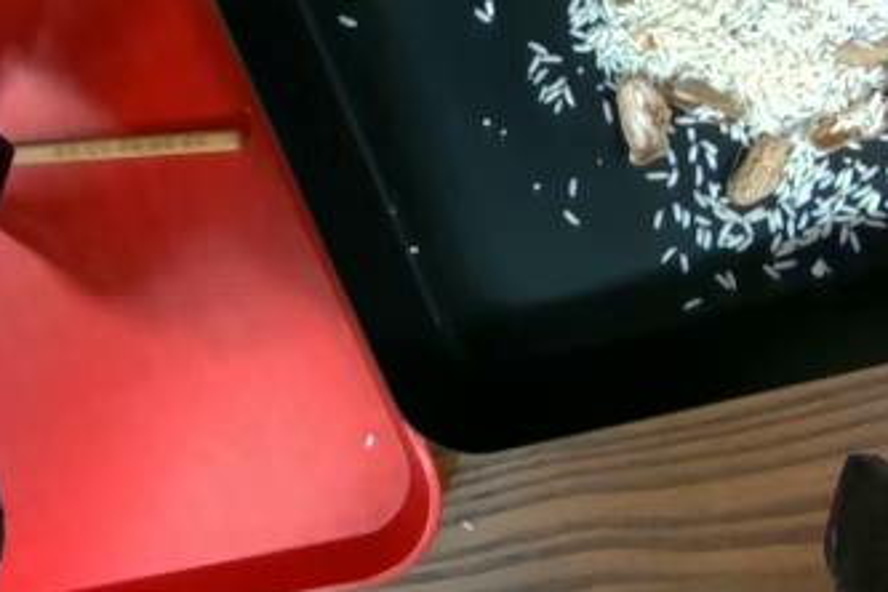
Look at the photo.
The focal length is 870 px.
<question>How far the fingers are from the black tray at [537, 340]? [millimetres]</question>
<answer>The black tray at [537, 340] is 211 millimetres away.</answer>
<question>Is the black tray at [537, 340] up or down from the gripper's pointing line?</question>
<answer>The gripper should go down.</answer>
